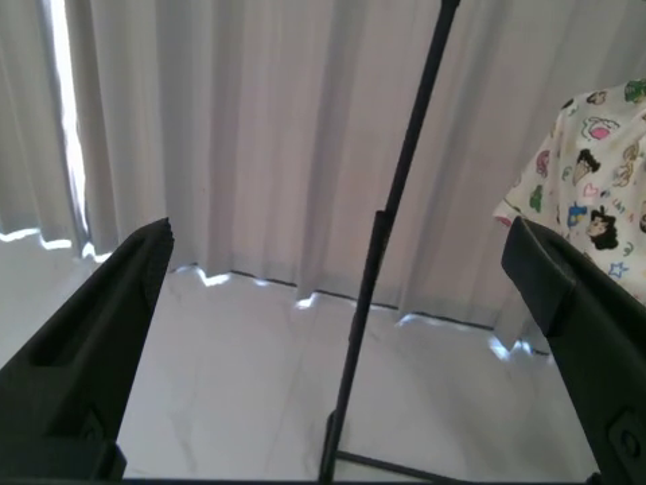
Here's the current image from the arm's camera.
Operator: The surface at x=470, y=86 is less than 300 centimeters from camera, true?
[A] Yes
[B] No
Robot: [A]
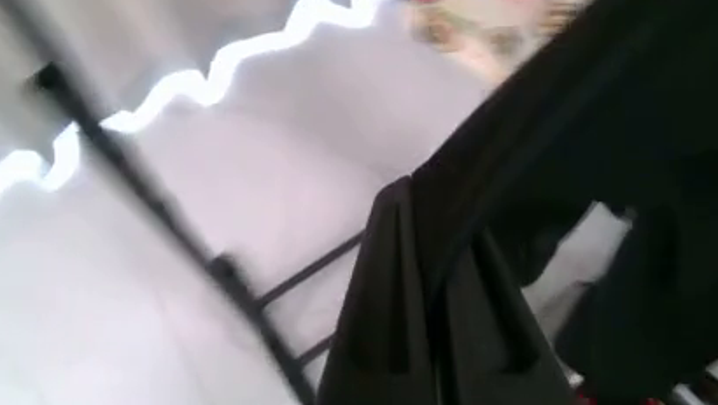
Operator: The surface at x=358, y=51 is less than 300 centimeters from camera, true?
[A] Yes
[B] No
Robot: [A]
